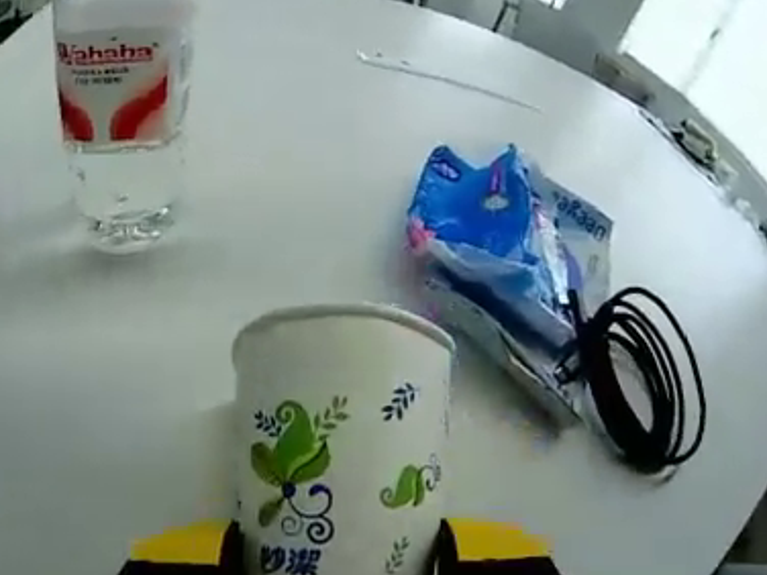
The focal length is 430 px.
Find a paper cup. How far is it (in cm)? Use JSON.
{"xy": [341, 384], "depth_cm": 9.4}
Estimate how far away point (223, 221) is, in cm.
21.4
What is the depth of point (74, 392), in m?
0.142
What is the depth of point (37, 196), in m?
0.190
